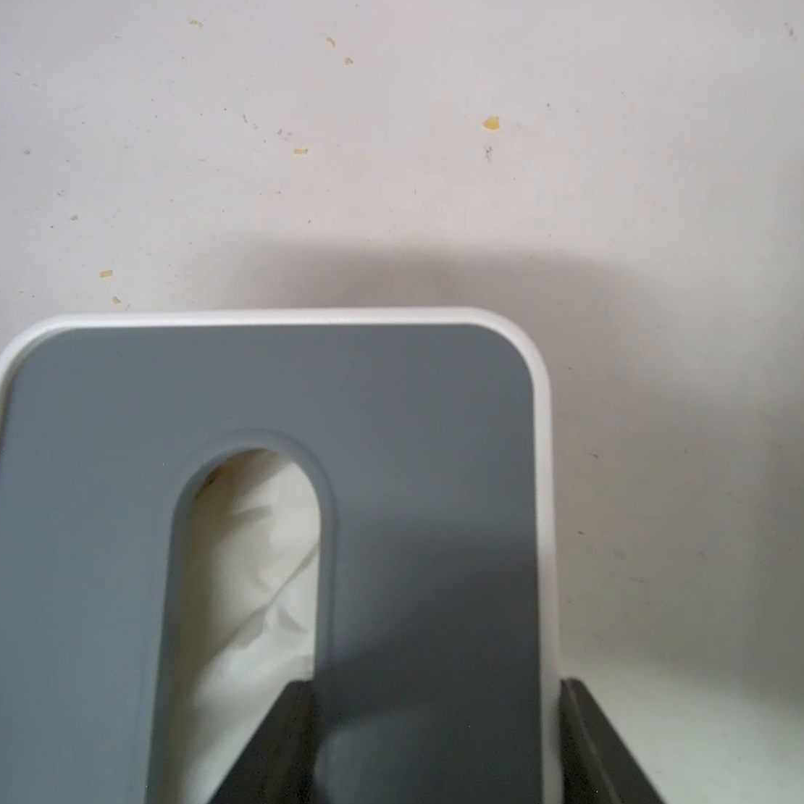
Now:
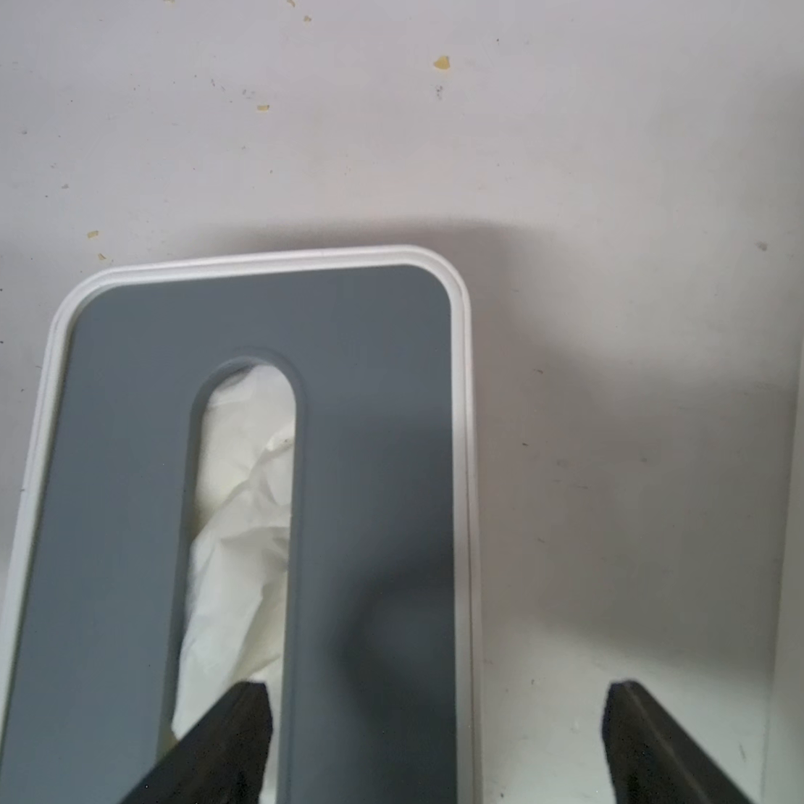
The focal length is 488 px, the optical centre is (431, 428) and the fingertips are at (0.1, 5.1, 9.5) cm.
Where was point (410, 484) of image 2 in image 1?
[481, 614]
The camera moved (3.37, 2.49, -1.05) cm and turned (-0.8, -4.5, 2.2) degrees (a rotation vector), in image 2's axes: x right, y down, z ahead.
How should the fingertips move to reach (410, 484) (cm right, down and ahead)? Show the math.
Same point in image 1: (481, 614)
Lens distortion: small
With the camera's turn undone = (481, 614) rotated by (0.8, 4.5, -2.2) degrees = (527, 606)
Disparity in y = 606 - 484 = 122 px
Pixels from centre = 606 - 428 = 178 px
Depth = (focal length · move down - pixels from centre · move ahead) / disparity = (488 · 2.49 - 178 · (-1.05)) / 122 = (1215.12 - (-186.9)) / 122 = 1402.02 / 122 = 11.5 cm
Right of the camera = (x - centre x) · depth / focal length = (410 - 431) · 11.5 / 488 = -0.5 cm
Down from the camera = (y - centre y) · depth / focal length = (484 - 428) · 11.5 / 488 = 1.3 cm
From the fingertips = (right, down, depth) - fingertips = (-0.5, 1.3, 11.5) - (0.1, 5.1, 9.5) = (-0.6, -3.8, 2.0) cm
If I closed now, would that point be between the fingertips? no
